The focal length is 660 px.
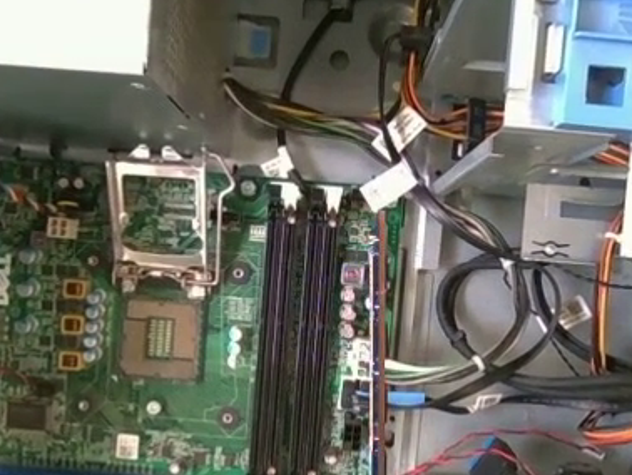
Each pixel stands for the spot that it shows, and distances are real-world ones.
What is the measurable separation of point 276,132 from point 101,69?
0.157 m

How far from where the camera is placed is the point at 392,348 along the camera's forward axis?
341 mm

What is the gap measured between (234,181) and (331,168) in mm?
53

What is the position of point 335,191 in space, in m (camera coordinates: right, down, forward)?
(0.009, -0.022, 0.324)

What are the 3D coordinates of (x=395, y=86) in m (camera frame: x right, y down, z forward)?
(0.040, -0.075, 0.341)

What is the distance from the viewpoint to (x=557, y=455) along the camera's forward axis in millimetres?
340

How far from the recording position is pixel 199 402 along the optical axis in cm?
33.8

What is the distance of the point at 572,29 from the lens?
18.5 cm

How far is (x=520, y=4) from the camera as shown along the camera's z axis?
19.2 centimetres

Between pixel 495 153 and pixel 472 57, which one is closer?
pixel 495 153

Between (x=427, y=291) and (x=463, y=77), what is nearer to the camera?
(x=463, y=77)

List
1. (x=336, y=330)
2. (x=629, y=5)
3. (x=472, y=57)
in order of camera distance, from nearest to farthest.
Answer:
(x=629, y=5), (x=472, y=57), (x=336, y=330)

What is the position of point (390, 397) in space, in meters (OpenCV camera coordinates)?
(0.037, 0.080, 0.325)

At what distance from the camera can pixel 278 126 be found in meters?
0.337

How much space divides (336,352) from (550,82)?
184 mm

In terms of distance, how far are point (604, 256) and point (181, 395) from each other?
0.216 metres

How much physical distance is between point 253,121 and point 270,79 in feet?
0.076

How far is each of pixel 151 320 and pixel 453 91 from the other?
0.189 metres

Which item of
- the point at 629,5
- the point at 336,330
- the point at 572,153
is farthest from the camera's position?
the point at 336,330

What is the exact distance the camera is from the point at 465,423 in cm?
34.5

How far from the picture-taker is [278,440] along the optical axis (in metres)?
0.329

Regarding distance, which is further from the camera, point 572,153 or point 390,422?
point 390,422

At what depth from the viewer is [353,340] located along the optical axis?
330 mm
